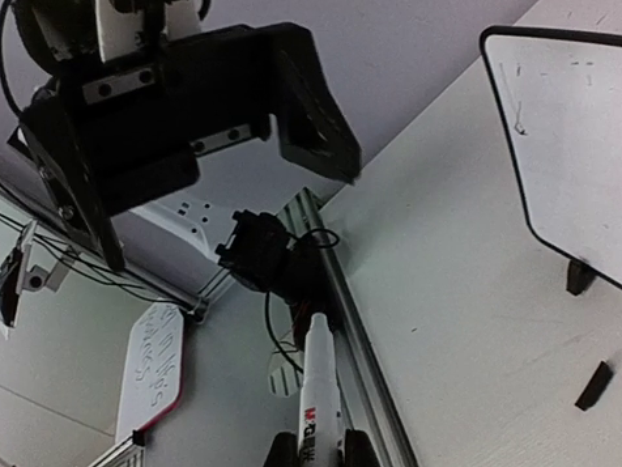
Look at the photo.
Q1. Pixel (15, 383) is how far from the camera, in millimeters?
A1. 1415 millimeters

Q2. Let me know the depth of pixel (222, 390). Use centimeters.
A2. 66.7 centimeters

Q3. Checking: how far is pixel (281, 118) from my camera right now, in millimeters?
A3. 214 millimeters

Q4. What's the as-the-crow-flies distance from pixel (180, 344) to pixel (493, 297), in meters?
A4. 0.594 meters

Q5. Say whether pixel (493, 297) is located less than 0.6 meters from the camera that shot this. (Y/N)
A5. Y

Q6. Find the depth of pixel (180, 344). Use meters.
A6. 0.811 meters

